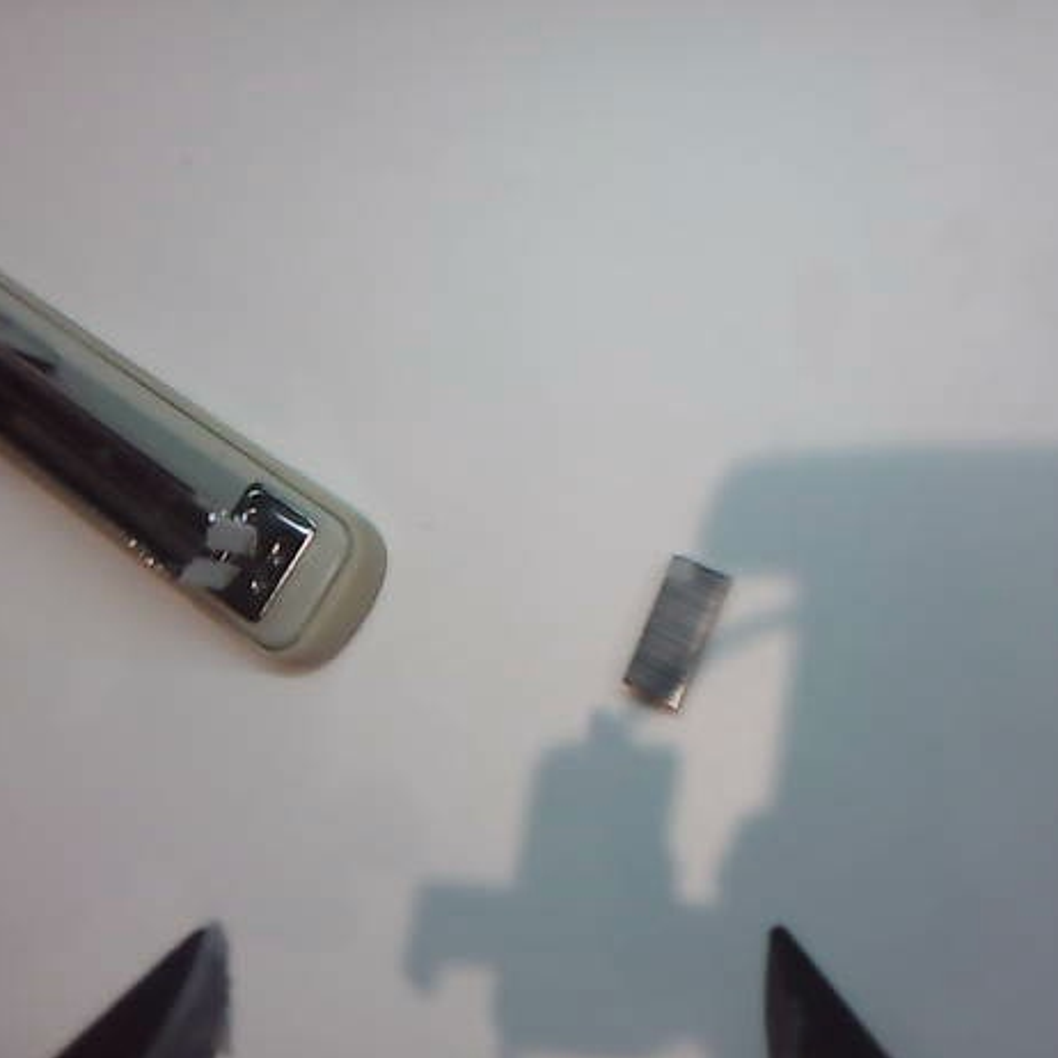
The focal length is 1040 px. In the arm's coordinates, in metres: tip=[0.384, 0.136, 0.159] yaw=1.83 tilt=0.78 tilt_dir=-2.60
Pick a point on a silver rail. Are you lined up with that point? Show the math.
Silver rail: at (76, 447)
Going straight down, the gripper lands at: (712, 843)
Gap right in the picture ≈ -0.133 m
Gap up in the picture ≈ 0.081 m
Picture right, in the arm's axes = (cos(yaw), sin(yaw)) = (cos(1.83), sin(1.83)) = (-0.256, 0.967)
Picture up, in the arm's axes = (-sin(yaw), cos(yaw)) = (-0.967, -0.256)
Move = gap right × picture right + gap up × picture up = -0.133 × (-0.256, 0.967) + 0.081 × (-0.967, -0.256) = (-0.044, -0.149) m
Goal = tip + move = (0.384, 0.136) + (-0.044, -0.149) = (0.340, -0.013) m
Distance to move = √((-0.044)² + (-0.149)²) = 0.155 m
Lined up (within 0.02 m)? 0.155 ≥ 0.02, so no
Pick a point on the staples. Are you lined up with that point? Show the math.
Staples: at (674, 635)
Going straight down, the gripper lands at: (712, 843)
Gap right in the picture ≈ -0.006 m
Gap up in the picture ≈ 0.042 m
Picture right, in the arm's axes = (cos(yaw), sin(yaw)) = (cos(1.83), sin(1.83)) = (-0.256, 0.967)
Picture up, in the arm's axes = (-sin(yaw), cos(yaw)) = (-0.967, -0.256)
Move = gap right × picture right + gap up × picture up = -0.006 × (-0.256, 0.967) + 0.042 × (-0.967, -0.256) = (-0.039, -0.017) m
Goal = tip + move = (0.384, 0.136) + (-0.039, -0.017) = (0.345, 0.119) m
Distance to move = √((-0.039)² + (-0.017)²) = 0.043 m
Lined up (within 0.02 m)? 0.043 ≥ 0.02, so no
